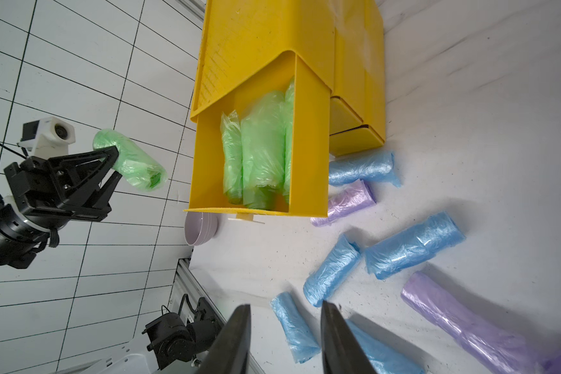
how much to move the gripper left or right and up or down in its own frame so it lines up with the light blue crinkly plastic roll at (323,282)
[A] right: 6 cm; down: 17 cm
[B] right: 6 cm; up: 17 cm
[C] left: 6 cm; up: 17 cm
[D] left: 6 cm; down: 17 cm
[A] right: 6 cm; down: 17 cm

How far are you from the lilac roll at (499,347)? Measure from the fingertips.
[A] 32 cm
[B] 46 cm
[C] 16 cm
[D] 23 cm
[D] 23 cm

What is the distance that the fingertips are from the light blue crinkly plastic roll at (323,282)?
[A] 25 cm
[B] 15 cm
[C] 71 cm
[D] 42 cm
[A] 25 cm

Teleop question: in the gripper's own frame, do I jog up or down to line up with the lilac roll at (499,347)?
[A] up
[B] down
[B] down

